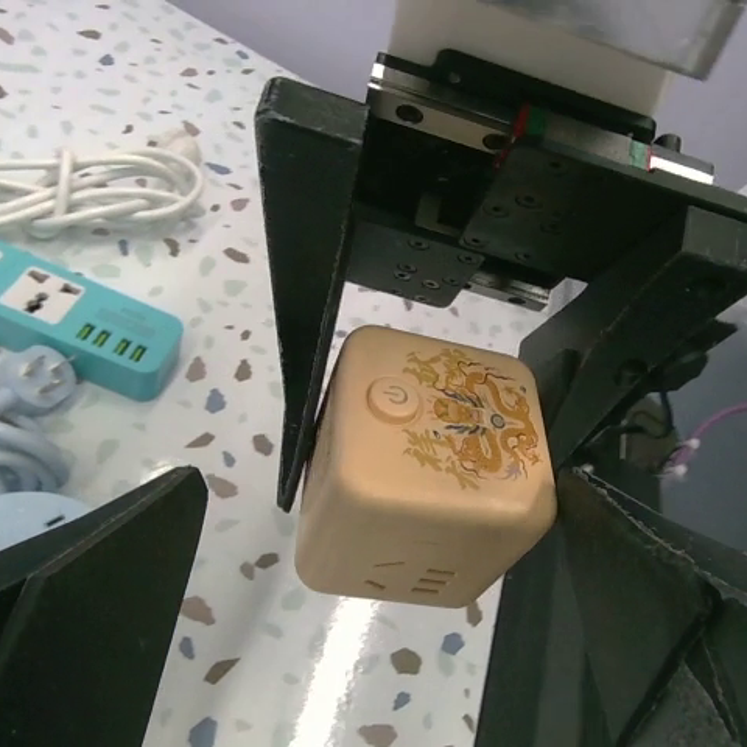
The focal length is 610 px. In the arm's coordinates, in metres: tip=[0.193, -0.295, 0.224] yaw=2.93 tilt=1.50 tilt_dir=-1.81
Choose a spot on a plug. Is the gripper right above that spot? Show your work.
Plug: pixel (36, 377)
Where the gripper would land: (378, 478)
Gap right in the picture ≈ -0.139 m
Gap up in the picture ≈ 0.130 m
Picture right, in the arm's axes = (cos(yaw), sin(yaw)) = (cos(2.93), sin(2.93)) = (-0.978, 0.210)
Picture up, in the arm's axes = (-sin(yaw), cos(yaw)) = (-0.210, -0.978)
Move = gap right × picture right + gap up × picture up = -0.139 × (-0.978, 0.210) + 0.130 × (-0.210, -0.978) = (0.109, -0.156) m
Target = tip + move = (0.193, -0.295) + (0.109, -0.156) = (0.302, -0.451) m
Length of the move = √(0.109² + (-0.156)²) = 0.190 m
Lined up (within 0.02 m)? 0.190 ≥ 0.02, so no
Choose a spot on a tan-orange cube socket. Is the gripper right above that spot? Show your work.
Tan-orange cube socket: pixel (427, 497)
Where the gripper would land: (378, 478)
Gap right in the picture ≈ 0.009 m
Gap up in the picture ≈ -0.009 m
Picture right, in the arm's axes = (cos(yaw), sin(yaw)) = (cos(2.93), sin(2.93)) = (-0.978, 0.210)
Picture up, in the arm's axes = (-sin(yaw), cos(yaw)) = (-0.210, -0.978)
Move = gap right × picture right + gap up × picture up = 0.009 × (-0.978, 0.210) + (-0.009) × (-0.210, -0.978) = (-0.007, 0.011) m
Target = tip + move = (0.193, -0.295) + (-0.007, 0.011) = (0.186, -0.284) m
Length of the move = √((-0.007)² + 0.011²) = 0.013 m
Lined up (within 0.02 m)? 0.013 < 0.02, so yes
